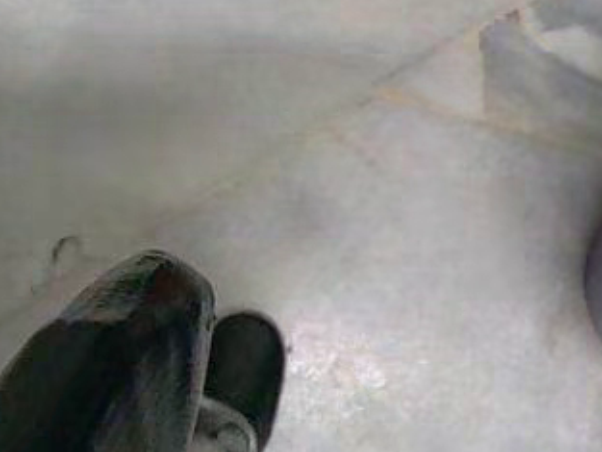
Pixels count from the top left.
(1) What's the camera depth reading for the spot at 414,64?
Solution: approx. 623 millimeters
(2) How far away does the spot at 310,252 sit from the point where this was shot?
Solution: approx. 619 millimeters
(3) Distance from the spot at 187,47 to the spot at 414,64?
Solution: approx. 176 millimeters
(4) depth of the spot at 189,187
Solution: approx. 613 millimeters
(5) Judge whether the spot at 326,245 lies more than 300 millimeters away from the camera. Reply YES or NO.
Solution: YES
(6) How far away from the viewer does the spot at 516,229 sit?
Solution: approx. 623 millimeters
